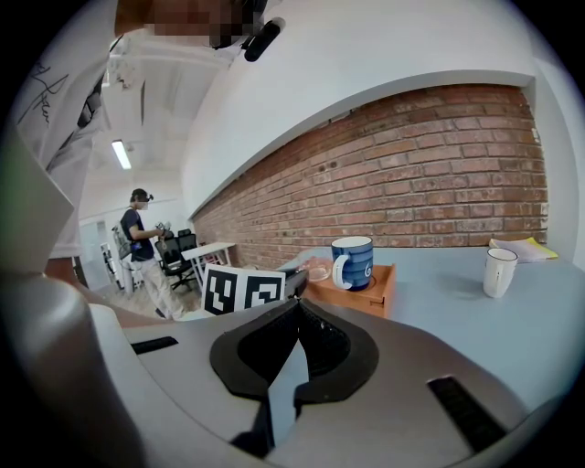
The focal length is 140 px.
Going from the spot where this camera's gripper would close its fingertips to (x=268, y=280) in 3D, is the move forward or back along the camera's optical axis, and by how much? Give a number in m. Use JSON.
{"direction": "forward", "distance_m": 0.045}

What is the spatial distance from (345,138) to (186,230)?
3.717 m

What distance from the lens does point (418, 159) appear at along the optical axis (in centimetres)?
40.8

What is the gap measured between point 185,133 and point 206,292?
3.547 m

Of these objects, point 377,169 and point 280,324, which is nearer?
point 280,324

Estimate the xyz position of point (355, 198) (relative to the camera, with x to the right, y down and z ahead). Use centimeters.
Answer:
(27.1, -16.5, 62.5)

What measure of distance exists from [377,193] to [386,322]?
0.614 m

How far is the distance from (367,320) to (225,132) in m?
1.540

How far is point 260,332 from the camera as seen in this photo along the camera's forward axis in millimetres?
66

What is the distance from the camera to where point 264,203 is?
1.068 m

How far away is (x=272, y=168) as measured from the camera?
92.5cm

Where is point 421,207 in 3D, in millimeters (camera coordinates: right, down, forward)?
(498, -106, 445)

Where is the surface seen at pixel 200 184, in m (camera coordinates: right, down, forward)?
(-1.443, -0.728, 1.742)

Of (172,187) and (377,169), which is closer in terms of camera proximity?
(377,169)

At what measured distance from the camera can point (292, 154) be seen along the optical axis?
0.789 meters

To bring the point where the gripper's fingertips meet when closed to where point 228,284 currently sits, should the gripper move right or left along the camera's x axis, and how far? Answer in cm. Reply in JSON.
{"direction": "left", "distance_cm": 6.4}

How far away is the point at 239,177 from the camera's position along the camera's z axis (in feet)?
4.045

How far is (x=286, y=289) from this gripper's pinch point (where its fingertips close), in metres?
0.102

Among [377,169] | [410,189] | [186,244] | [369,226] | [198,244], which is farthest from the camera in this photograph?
[198,244]

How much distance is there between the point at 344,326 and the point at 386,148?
0.679 m

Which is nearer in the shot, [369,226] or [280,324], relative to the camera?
[280,324]

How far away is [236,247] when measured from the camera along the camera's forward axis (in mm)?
1624

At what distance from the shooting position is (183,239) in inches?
104.17

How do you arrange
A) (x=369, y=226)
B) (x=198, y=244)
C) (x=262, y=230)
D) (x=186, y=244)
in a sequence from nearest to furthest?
(x=369, y=226) → (x=262, y=230) → (x=186, y=244) → (x=198, y=244)

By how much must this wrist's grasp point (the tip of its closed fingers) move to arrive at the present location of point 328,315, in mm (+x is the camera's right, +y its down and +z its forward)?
(26, -1, -28)

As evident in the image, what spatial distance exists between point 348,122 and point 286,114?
0.319 metres

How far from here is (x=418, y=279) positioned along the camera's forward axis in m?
0.302
